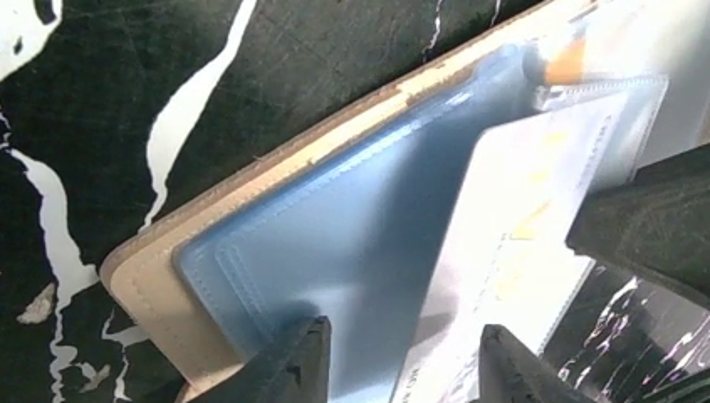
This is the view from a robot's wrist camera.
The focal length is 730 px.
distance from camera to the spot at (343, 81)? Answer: 0.121 meters
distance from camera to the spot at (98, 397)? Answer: 0.135 meters
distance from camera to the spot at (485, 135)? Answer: 0.140 meters
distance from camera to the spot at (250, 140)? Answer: 0.118 meters
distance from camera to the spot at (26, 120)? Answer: 0.095 meters
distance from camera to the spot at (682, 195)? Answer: 0.162 meters
